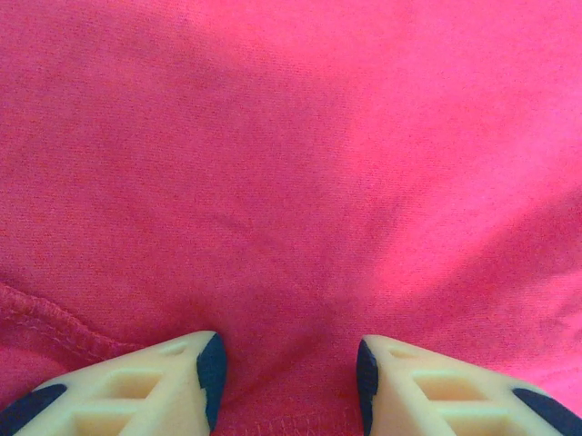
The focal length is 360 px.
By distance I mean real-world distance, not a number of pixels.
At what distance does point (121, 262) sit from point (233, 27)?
0.06 metres

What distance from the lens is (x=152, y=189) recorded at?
0.09m

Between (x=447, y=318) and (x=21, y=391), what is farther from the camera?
(x=447, y=318)

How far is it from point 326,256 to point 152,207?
0.154 feet

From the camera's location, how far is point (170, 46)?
0.280 feet

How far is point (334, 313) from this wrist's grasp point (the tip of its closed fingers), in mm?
16

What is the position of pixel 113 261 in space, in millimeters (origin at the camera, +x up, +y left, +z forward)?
(-10, 43, 88)

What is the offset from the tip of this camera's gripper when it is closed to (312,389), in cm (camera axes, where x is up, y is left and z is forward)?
(-1.3, -0.7, 0.7)

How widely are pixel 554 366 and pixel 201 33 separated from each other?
13.9cm

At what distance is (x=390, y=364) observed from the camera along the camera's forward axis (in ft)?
0.24

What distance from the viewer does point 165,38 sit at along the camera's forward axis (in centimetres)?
8.5

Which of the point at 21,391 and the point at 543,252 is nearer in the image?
the point at 21,391

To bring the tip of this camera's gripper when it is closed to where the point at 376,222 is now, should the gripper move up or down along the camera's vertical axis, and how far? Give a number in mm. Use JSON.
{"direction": "up", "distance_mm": 34}

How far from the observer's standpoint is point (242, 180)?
91 mm

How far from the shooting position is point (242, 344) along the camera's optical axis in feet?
0.31

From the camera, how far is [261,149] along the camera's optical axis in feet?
0.30

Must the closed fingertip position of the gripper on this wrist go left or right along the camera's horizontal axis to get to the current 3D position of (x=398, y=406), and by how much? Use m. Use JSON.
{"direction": "right", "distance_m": 0.020}

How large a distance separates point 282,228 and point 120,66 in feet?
0.18

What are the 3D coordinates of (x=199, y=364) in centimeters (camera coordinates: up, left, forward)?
(-3.1, 1.9, 7.8)

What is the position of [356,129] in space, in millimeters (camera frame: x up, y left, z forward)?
(24, -19, 94)

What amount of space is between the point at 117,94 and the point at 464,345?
118mm

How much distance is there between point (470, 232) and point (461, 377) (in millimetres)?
48

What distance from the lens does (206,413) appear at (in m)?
0.09

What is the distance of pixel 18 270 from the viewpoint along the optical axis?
0.269ft
